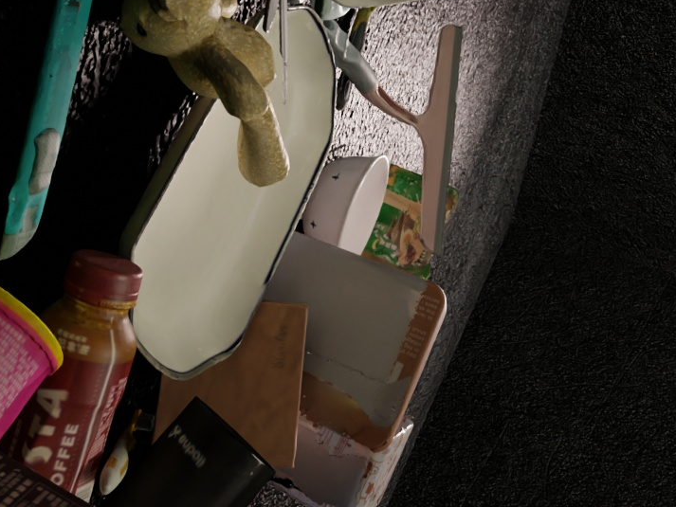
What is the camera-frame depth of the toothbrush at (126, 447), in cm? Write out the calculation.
Edges: (149, 413), (100, 495)
Real size across the line of sight ≈ 6.0 cm
Apparent size = √((149 − 100)² + (495 − 413)²) = 96 px
Focal length ≈ 870 px
Distance = focal length × real size / apparent size = 870 × 6.0 / 96 = 54.4 cm
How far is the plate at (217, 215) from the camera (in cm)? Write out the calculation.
Edges: (316, 14), (146, 358)
Real size across the line of sight ≈ 25.8 cm
Apparent size = √((316 − 146)² + (358 − 14)²) = 384 px
Distance = focal length × real size / apparent size = 870 × 25.8 / 384 = 58.5 cm
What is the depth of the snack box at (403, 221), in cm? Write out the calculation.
Edges: (420, 175), (387, 264)
Real size across the line of sight ≈ 11.1 cm
Apparent size = √((420 − 387)² + (264 − 175)²) = 95 px
Distance = focal length × real size / apparent size = 870 × 11.1 / 95 = 101.7 cm
